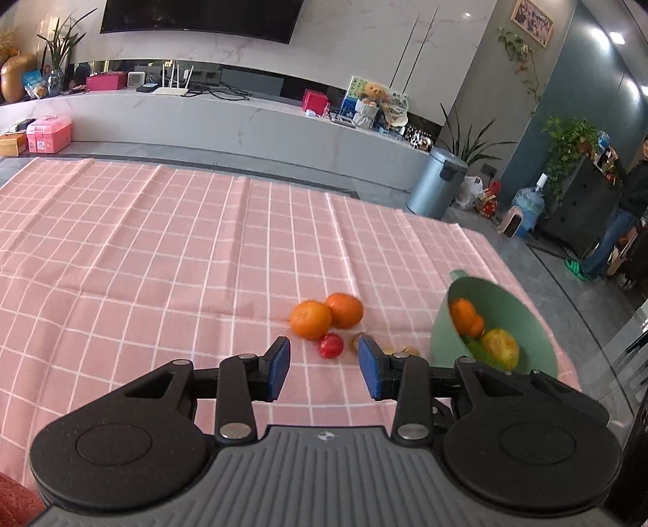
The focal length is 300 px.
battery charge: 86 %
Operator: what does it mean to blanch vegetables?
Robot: boil briefly, then chill in ice water
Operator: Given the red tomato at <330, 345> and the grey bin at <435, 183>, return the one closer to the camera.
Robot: Closer: the red tomato
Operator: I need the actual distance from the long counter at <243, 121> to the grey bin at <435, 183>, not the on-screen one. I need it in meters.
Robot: ~1.10 meters
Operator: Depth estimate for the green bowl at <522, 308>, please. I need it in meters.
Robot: 0.37 meters from the camera.
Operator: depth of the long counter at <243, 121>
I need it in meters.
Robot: Around 1.46 meters.
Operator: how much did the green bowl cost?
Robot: i can't tell the bowl's price from a photo.
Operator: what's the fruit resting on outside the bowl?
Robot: a pink cloth with white grid lines
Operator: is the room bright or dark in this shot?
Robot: bright, evenly lit
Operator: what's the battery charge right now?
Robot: the battery charge is at 86 %.
